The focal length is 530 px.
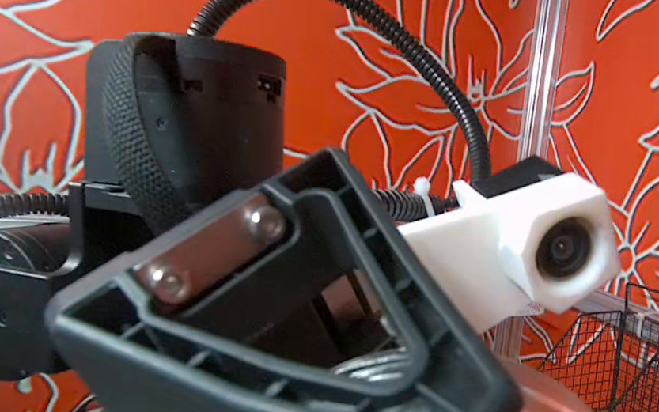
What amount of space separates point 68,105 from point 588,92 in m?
0.689

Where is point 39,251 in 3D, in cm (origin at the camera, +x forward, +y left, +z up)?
(25.6, 11.9, -2.1)

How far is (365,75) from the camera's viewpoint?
0.798 meters

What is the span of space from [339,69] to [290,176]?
26.40 inches

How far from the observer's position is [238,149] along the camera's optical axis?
20.8 centimetres

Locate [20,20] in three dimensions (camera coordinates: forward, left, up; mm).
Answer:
(696, 328, 184)

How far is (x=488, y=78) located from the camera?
850mm

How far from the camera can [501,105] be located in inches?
33.93

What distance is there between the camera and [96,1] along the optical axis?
28.01 inches

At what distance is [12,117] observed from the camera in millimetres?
705

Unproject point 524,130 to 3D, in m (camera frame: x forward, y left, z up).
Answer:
(0.872, -0.333, 0.119)

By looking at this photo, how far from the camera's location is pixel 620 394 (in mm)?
634

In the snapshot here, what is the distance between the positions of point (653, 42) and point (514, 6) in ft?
0.832

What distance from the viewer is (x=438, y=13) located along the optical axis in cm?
81.6

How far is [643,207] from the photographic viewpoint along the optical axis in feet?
2.093
